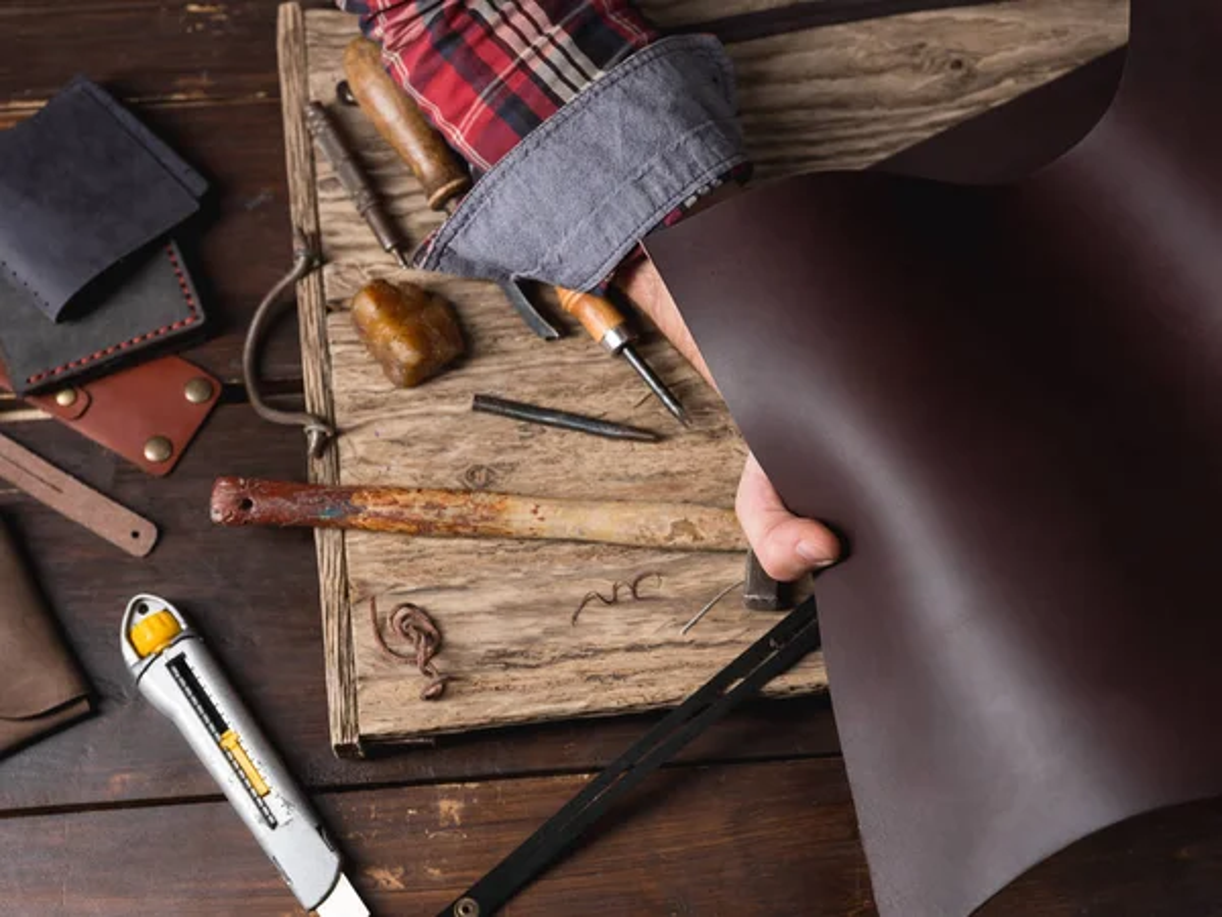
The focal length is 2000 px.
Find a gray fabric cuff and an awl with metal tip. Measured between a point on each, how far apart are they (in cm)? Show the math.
Gray fabric cuff: at (599, 170), depth ≈ 79.9 cm
Awl with metal tip: at (420, 151), depth ≈ 83.6 cm
Gap across the image ≈ 7.6 cm
Depth gap = 83.6 − 79.9 = 3.7 cm
Straight-line distance = √(gap across the image² + depth gap²) = √(7.6² + 3.7²) = 8.5 cm
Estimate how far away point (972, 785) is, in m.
0.679
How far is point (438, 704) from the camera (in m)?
0.800
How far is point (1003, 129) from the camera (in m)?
0.846
